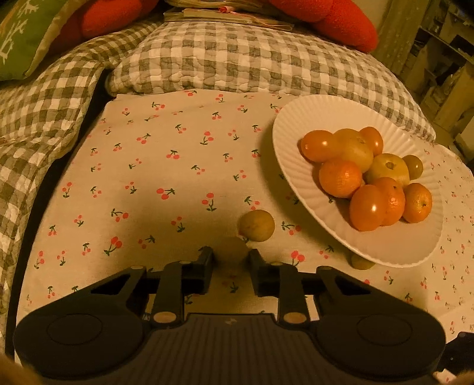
Query: Judging by the photo, is the small pale round fruit at (257, 224) more to the left or more to the right than the cherry-print cloth at (162, 179)?
Result: right
Query: In the picture, would the small pale round fruit at (257, 224) be moved right or left to get to the white plate at (400, 245)?
Result: right
Query: In the picture, is the cherry-print cloth at (162, 179) further left or further right than the orange at (389, 186)?
Result: left
Query: Toward the orange at (389, 186) in the image: is the white plate at (400, 245) moved up or down?
Result: up
Query: From what you can see, is the small pale round fruit at (257, 224) narrow enough to fit between fingers opened to 4 cm?
Result: yes
Query: For moving the cherry-print cloth at (162, 179) to the white plate at (400, 245), state the direction in the image: up or down.
Result: down
